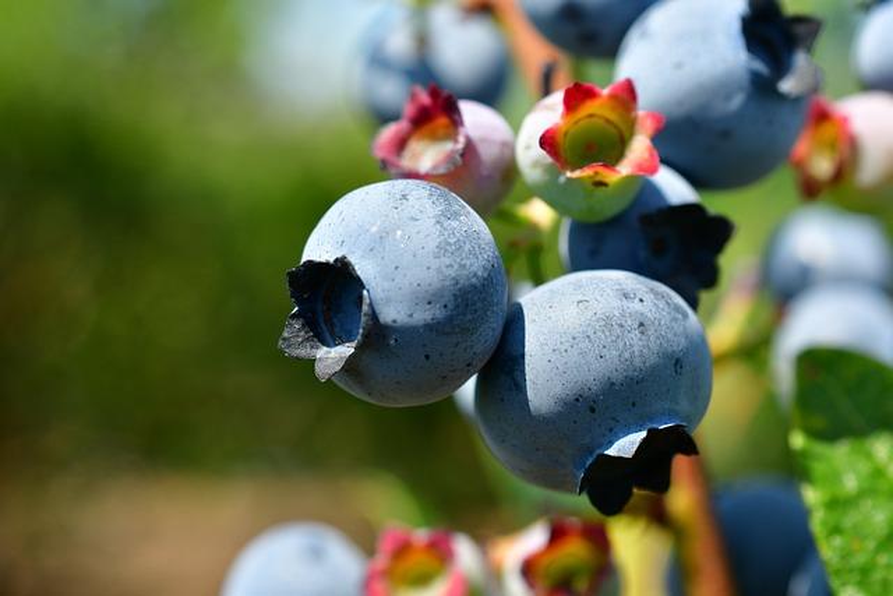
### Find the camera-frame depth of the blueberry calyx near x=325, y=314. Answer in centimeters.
9.3 centimeters.

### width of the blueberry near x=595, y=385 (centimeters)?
1.5 centimeters.

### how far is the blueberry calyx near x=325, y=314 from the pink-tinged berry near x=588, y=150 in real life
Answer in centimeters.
2.3 centimeters.

